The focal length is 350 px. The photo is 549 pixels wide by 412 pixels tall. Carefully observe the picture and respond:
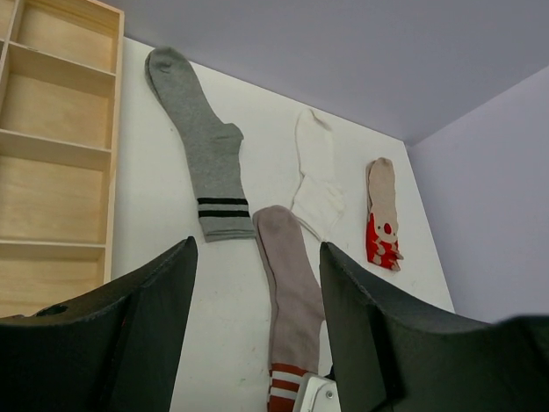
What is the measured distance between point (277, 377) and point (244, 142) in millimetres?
348

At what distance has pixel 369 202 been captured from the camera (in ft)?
2.267

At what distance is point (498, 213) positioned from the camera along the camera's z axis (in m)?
0.714

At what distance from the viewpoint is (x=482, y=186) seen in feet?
2.451

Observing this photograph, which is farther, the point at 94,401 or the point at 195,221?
the point at 195,221

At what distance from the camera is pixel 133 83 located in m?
0.480

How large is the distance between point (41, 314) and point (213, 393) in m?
0.370

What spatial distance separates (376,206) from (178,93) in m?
0.419

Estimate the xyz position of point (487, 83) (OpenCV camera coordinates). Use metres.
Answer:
(0.437, -0.253, 0.704)

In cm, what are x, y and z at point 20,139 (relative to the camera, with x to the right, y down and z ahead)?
(-25.1, -6.6, 33.4)

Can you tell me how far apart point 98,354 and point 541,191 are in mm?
806

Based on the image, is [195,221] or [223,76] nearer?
[195,221]

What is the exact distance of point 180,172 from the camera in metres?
0.471

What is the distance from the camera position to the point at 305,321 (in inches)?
19.48

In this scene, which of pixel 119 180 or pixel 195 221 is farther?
pixel 195 221

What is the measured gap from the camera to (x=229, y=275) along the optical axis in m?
0.455

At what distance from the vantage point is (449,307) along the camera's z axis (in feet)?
2.353

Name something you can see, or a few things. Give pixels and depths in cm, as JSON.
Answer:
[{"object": "plain white sock", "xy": [316, 174], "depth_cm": 62.5}]
